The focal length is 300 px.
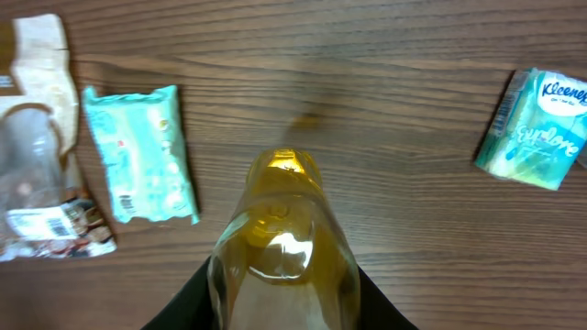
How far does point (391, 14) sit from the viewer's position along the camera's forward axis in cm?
21.5

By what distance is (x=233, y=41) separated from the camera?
23.6cm

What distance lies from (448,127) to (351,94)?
0.08 meters

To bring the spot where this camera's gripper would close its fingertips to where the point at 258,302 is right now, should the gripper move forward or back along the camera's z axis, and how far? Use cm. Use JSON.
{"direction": "back", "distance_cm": 2.4}

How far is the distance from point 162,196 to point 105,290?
0.17 metres

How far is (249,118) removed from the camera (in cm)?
25.2

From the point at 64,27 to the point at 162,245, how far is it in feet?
0.71

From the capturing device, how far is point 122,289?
32.8 cm

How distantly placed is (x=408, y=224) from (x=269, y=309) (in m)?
0.22

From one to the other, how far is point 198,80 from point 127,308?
0.899 ft

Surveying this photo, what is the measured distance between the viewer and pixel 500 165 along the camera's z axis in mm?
210

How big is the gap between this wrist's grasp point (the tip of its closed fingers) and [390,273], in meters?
0.22

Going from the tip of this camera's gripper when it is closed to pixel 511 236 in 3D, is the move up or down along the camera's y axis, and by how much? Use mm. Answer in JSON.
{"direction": "down", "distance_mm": 27}

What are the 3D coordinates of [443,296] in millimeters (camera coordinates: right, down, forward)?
(143, 125, 276)

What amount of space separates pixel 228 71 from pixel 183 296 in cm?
20.7

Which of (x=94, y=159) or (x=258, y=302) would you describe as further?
(x=94, y=159)

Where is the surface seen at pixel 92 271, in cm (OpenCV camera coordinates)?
(-22.1, 12.1, 32.7)

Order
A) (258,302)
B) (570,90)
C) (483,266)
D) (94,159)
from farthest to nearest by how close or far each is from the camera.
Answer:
(94,159), (483,266), (570,90), (258,302)

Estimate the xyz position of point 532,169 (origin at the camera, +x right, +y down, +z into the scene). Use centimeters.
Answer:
(17.1, 0.4, 20.8)

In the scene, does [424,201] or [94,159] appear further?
[94,159]

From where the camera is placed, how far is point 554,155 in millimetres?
203

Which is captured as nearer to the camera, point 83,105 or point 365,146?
point 365,146

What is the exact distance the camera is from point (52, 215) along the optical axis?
26.9 cm

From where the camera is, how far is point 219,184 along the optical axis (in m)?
0.27

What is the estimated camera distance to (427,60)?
221mm

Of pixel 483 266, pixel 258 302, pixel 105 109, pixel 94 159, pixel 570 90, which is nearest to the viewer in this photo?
pixel 258 302

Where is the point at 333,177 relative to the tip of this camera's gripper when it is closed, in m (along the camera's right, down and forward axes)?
(0.037, -0.023, 0.162)
